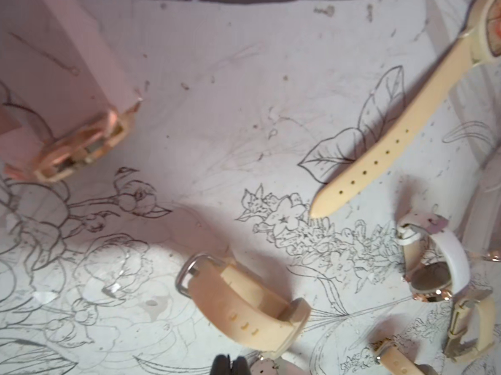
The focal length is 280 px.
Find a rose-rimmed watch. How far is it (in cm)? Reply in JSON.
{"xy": [474, 300], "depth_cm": 21.4}
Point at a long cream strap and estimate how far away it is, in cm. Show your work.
Position in the image: (375, 161)
Edges: (319, 217), (471, 51)
Size in pixels = sqrt((471 - 319)^2 + (217 - 51)^2) = 225 px
True size ≈ 11.0 cm
Distance = focal length * true size / size in pixels = 280 * 11.0 / 225 = 13.7 cm
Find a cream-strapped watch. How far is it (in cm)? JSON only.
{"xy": [499, 11], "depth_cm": 13.5}
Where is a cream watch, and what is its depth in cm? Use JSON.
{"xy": [437, 281], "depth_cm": 17.1}
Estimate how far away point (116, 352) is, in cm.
13.1
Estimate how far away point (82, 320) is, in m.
0.119
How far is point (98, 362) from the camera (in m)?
0.130
